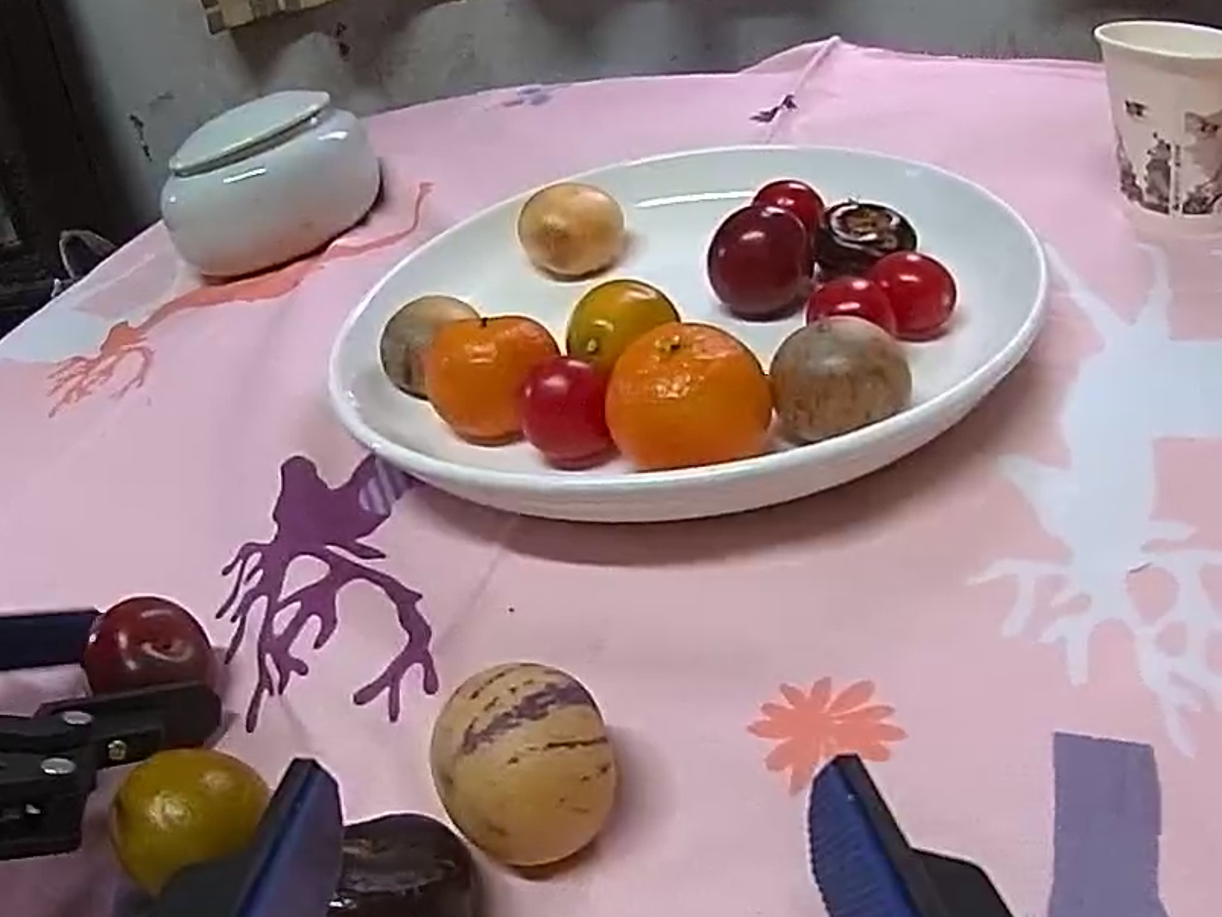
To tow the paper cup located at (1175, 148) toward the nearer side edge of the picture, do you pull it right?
yes
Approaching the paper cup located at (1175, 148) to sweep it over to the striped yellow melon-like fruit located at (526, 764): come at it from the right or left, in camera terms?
right
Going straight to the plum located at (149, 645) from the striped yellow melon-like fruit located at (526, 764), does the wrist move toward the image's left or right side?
left
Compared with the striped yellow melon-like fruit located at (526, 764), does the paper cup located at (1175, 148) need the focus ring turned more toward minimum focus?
no
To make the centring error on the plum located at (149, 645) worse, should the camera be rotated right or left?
right
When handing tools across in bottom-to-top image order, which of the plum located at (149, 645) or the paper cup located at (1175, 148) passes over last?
the paper cup
